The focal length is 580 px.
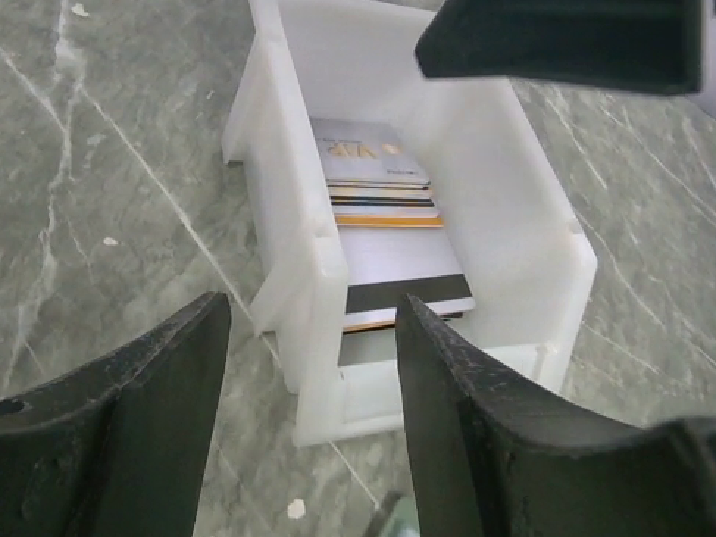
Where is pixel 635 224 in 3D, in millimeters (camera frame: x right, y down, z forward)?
(186, -30, 392)

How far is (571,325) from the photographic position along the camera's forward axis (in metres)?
0.237

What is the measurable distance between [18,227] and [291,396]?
13.0 cm

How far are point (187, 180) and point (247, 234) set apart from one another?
3.9 cm

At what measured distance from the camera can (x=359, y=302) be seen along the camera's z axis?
0.252m

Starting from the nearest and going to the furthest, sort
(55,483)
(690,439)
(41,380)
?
(690,439), (55,483), (41,380)

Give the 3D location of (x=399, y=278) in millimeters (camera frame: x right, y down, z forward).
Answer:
(19, 4, 266)

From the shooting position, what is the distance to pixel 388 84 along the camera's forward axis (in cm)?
30.0

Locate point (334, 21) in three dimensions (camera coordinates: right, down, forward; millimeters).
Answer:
(-11, -111, 252)

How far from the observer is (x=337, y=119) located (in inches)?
12.33

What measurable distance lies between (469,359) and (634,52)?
3.63 inches

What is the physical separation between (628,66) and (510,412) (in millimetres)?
107

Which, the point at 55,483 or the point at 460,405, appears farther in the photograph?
the point at 460,405

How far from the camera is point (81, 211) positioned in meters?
0.238

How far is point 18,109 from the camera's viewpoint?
0.248 m

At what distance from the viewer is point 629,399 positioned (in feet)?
1.026

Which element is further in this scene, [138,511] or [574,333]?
[574,333]

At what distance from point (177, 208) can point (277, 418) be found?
0.104 meters

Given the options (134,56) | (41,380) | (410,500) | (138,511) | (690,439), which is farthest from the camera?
(134,56)

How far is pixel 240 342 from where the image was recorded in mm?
240

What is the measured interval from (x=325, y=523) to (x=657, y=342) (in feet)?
0.756

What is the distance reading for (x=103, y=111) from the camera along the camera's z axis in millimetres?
266
